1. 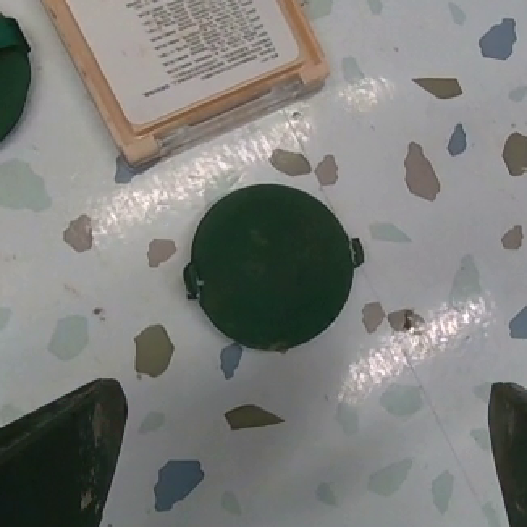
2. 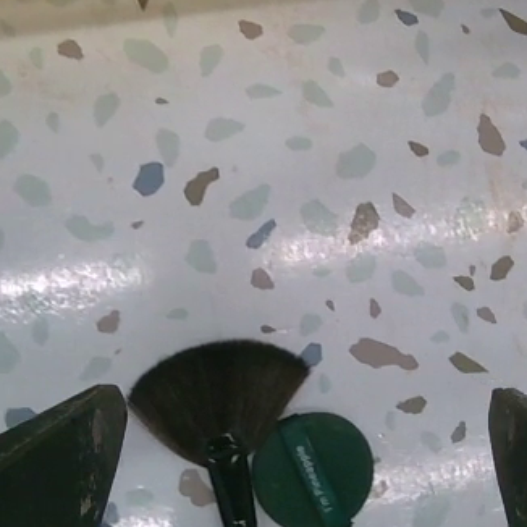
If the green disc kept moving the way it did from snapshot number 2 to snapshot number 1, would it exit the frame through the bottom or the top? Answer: the top
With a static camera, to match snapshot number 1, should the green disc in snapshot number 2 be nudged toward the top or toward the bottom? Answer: toward the top
